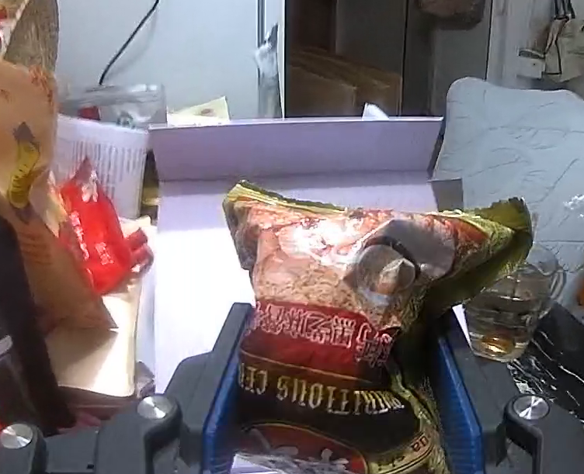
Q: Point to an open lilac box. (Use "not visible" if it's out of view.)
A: column 292, row 150
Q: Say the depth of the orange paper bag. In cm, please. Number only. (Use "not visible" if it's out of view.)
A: 24.8
